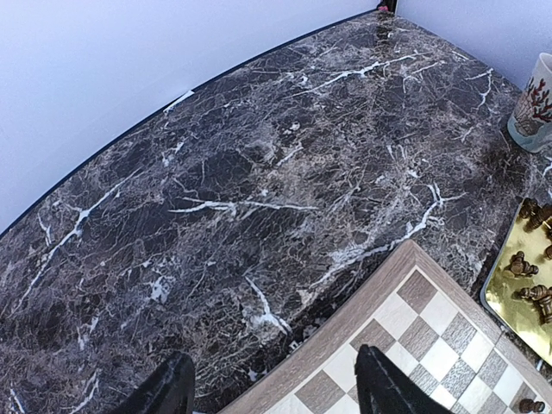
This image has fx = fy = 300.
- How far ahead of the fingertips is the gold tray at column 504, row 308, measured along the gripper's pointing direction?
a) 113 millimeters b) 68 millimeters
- a) 113 millimeters
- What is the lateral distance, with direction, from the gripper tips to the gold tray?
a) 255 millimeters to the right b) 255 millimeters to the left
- a) 255 millimeters to the right
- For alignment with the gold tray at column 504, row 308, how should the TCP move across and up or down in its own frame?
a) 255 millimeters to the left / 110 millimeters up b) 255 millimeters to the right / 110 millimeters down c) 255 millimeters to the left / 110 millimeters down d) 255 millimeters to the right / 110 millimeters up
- b) 255 millimeters to the right / 110 millimeters down
